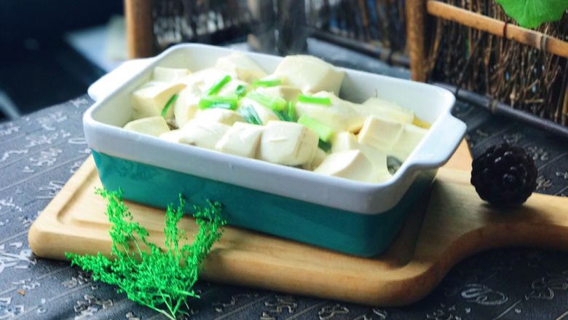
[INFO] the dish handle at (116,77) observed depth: 71.9 cm
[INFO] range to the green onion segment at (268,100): 67.7 cm
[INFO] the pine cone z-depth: 66.0 cm
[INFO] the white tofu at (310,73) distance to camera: 70.2 cm
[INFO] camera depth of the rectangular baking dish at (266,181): 62.2 cm
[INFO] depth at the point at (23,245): 68.7 cm
